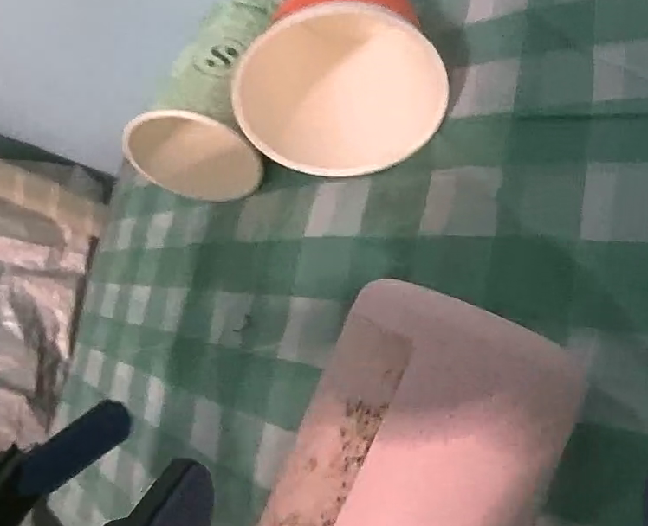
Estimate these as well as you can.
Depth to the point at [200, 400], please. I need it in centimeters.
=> The camera is 30 cm from the point at [200, 400].
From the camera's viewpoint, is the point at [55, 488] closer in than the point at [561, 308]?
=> Nope
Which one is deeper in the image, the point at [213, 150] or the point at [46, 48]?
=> The point at [46, 48], I'd say.
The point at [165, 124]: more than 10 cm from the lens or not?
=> Yep
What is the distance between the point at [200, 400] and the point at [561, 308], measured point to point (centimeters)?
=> It's about 21 cm.
